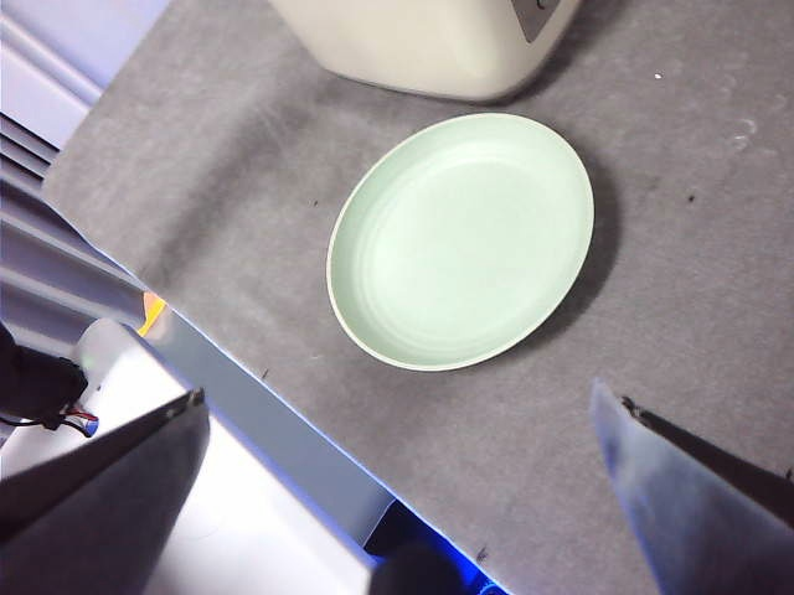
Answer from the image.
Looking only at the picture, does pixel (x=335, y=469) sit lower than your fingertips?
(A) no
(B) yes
(B)
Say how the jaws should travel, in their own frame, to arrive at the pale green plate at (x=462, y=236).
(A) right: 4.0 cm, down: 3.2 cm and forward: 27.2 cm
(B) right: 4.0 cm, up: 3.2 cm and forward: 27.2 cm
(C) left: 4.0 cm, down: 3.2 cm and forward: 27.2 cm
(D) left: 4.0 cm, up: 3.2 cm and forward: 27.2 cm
(A)
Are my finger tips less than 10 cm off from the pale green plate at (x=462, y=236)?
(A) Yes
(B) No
(B)
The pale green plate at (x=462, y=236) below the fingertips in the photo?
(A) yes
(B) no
(B)
